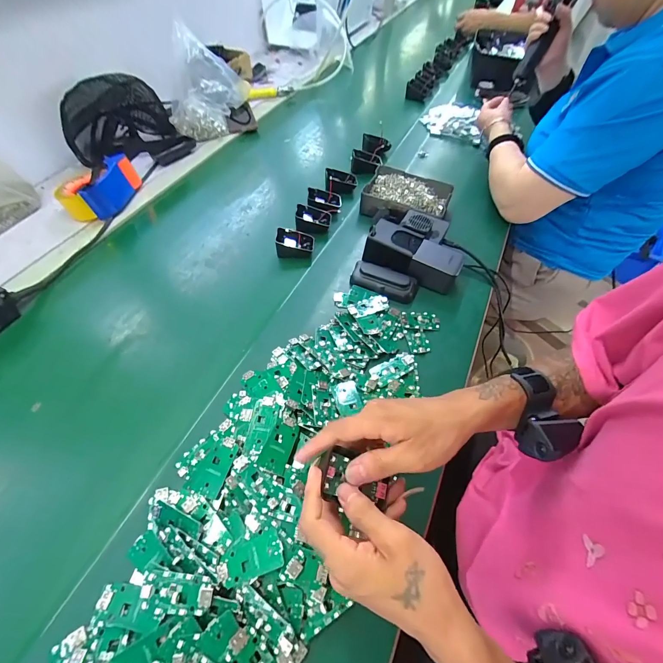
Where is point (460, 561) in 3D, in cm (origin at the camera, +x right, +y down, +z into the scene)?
(16.1, 28.9, 40.4)

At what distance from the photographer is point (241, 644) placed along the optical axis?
0.278 meters

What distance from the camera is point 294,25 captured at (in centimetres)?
119.9

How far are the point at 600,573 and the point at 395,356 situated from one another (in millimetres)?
292

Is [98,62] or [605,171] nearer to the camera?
[605,171]

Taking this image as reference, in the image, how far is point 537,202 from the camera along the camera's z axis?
0.611 metres

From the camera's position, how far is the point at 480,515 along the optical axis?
1.419 ft

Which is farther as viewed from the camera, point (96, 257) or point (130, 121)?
point (130, 121)

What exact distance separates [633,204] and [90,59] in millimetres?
1824

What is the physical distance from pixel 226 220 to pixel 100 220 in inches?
9.72

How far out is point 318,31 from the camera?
114.4 cm

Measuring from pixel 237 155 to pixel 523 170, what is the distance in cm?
65.6

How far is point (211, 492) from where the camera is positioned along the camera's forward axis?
13.54 inches

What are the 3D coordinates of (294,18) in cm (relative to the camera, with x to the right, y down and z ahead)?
(-13.4, -111.5, 119.9)

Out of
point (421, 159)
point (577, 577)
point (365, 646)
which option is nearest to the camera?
point (577, 577)

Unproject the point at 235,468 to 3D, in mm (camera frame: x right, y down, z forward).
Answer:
(-104, 149, 349)

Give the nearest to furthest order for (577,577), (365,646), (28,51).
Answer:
(577,577), (365,646), (28,51)

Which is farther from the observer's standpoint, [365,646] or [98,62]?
[98,62]

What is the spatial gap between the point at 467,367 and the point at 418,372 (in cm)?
7.2

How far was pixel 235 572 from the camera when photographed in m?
0.302

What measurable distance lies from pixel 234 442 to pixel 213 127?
0.824 metres

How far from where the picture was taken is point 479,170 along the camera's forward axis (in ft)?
2.518

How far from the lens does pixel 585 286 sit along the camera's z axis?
72.1cm
